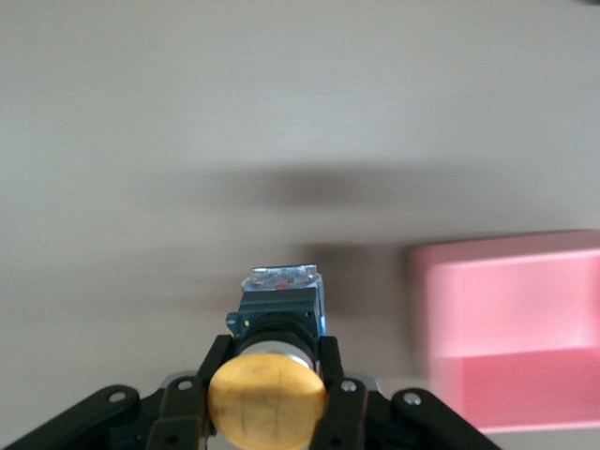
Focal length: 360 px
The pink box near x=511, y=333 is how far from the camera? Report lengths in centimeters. 27.7 cm.
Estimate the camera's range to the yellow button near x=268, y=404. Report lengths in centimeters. 11.2 cm.
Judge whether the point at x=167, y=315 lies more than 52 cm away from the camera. Nope.
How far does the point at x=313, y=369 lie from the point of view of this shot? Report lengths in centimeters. 12.5 cm.
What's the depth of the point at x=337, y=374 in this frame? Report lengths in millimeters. 126 mm.
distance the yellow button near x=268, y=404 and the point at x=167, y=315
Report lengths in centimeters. 19.9 cm.
